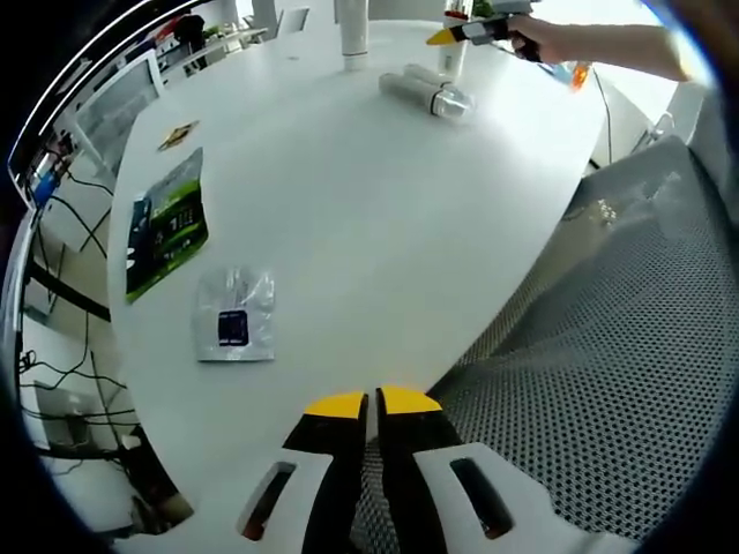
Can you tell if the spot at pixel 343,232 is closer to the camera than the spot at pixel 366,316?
No
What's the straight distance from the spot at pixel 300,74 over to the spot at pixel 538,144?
0.38 m
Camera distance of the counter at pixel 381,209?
0.17 m
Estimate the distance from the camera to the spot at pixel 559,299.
0.14 m
